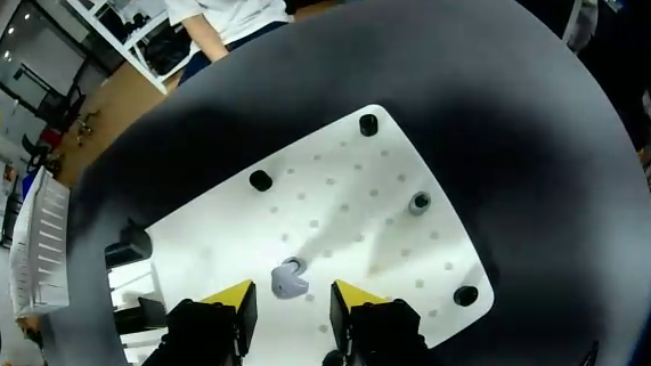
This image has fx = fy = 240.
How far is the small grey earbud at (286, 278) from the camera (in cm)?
11.2
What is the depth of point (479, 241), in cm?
11.8
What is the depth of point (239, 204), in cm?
16.5
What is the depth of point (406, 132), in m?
0.15
